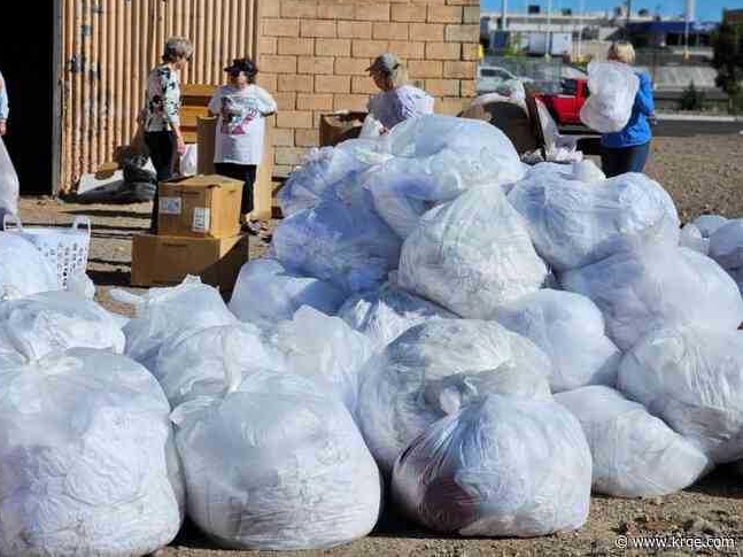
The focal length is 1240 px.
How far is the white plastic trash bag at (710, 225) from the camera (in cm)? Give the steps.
Endpoints: (702, 236), (725, 217)
Physical span ≈ 15.5 cm
Span in pixels = √((725 - 702)² + (236 - 217)²) = 30 px
Depth = focal length · physical span / span in pixels = 1240 · 15.5 / 30 = 640.7 cm
